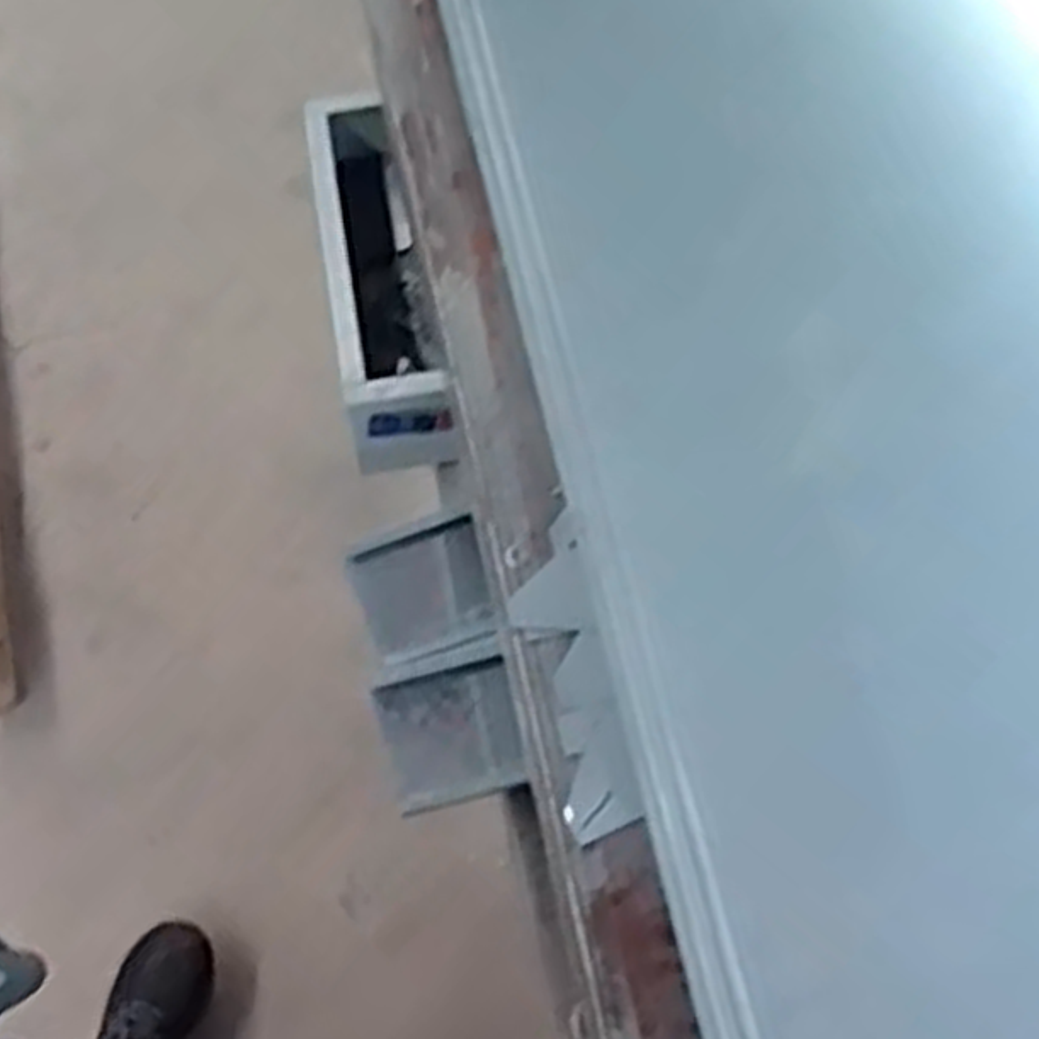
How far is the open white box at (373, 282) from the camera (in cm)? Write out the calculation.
Edge pixels: (330, 98), (414, 467)
Physical size ≈ 32.0 cm
Size in the image = √((414 - 330)² + (467 - 98)²) = 378 px
Focal length ≈ 1290 px
Distance from the camera = focal length × physical size / size in the image = 1290 × 32.0 / 378 = 109.2 cm
